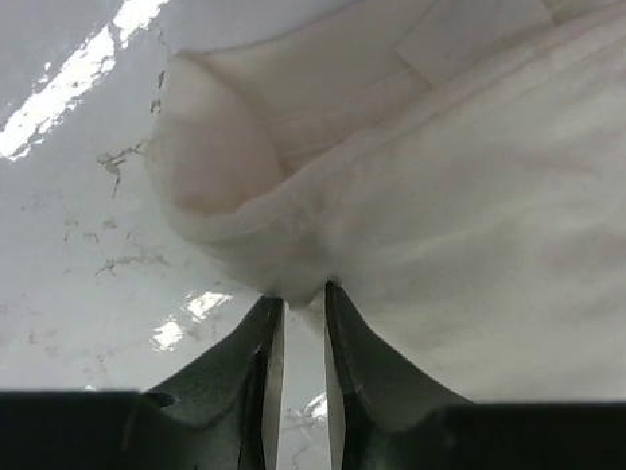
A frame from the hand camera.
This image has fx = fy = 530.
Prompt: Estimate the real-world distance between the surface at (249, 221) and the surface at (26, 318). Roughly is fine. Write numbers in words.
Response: seventy-one millimetres

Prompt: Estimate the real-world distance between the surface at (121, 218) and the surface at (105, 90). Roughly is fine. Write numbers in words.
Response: thirty-three millimetres

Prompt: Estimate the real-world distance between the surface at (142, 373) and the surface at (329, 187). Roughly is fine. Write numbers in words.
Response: eighty-two millimetres

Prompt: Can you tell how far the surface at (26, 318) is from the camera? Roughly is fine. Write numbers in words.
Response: one hundred forty-eight millimetres

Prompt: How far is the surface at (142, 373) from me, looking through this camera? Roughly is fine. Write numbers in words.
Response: one hundred sixty-one millimetres

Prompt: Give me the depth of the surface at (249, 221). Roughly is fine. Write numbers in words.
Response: one hundred forty-one millimetres

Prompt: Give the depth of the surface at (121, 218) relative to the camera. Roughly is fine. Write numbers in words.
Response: one hundred forty millimetres

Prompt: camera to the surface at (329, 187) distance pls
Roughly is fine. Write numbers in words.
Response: one hundred thirty-nine millimetres

